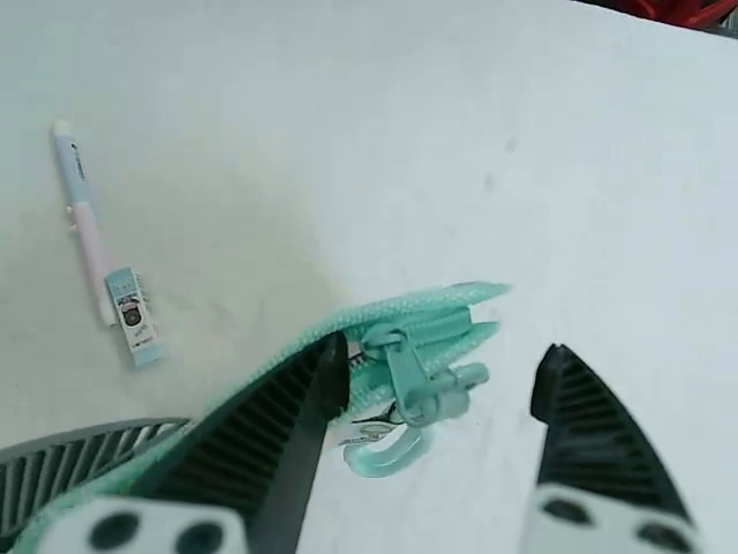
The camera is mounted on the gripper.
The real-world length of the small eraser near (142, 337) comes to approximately 5.7 cm.
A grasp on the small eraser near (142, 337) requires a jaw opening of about 1.6 cm.
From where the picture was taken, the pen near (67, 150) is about 32.1 cm away.
